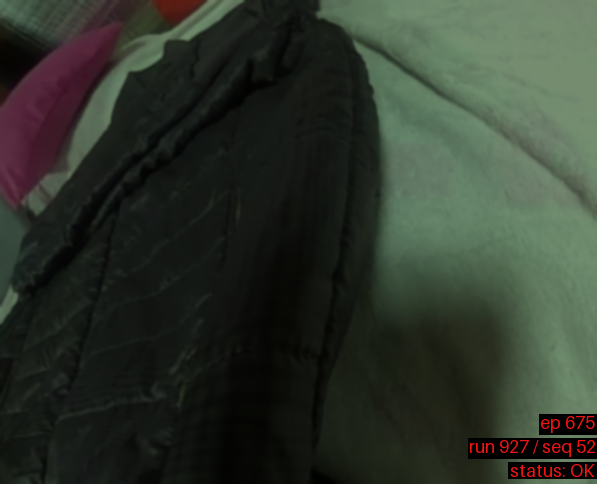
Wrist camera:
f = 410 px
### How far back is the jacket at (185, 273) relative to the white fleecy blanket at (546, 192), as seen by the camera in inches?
3.2 inches

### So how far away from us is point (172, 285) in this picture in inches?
9.0 inches

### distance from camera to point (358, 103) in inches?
7.7 inches

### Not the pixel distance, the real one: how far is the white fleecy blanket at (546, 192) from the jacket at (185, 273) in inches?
7.4 inches

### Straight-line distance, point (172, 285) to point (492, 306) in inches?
6.7 inches

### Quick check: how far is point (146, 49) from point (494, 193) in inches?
28.3 inches

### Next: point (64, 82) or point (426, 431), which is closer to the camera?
point (426, 431)

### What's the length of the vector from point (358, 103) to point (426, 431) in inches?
5.9 inches

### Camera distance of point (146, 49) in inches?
26.8 inches

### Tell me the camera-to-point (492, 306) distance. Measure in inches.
5.4 inches

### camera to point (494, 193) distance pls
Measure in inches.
6.2 inches

